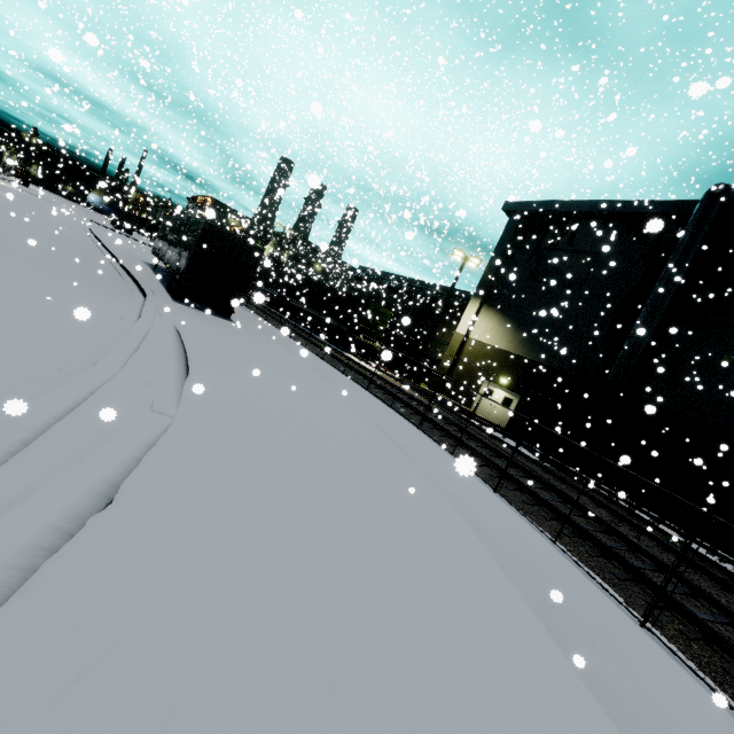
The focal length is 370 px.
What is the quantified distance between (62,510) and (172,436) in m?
1.95

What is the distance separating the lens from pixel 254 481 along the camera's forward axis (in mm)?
4637

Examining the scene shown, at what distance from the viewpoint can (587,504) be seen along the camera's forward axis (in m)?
12.7

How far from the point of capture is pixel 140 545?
117 inches

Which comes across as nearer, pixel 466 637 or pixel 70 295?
pixel 466 637

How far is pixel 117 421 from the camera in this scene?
4.62 metres

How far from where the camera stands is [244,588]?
3004 mm

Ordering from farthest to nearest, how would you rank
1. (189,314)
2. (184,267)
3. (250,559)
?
(184,267) → (189,314) → (250,559)

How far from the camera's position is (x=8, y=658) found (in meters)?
1.93

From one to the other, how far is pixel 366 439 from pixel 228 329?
29.4 ft

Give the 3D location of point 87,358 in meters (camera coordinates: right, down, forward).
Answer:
(-5.02, -0.15, 6.59)

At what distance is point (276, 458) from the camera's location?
5.52 meters

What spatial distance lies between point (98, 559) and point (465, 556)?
4.34m

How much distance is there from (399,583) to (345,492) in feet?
5.58

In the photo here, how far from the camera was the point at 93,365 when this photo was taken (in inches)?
253

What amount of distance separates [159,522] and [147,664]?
1306 millimetres

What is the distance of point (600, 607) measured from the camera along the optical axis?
5902 millimetres

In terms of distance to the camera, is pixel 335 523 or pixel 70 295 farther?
pixel 70 295

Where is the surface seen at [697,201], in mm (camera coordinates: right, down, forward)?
(17510, -8770, 19422)

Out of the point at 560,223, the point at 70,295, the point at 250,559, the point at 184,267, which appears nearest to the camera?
the point at 250,559

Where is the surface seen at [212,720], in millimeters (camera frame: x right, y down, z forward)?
(-866, 1986, 2061)

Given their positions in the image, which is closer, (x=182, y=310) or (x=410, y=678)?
(x=410, y=678)

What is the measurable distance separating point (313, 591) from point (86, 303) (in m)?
10.9
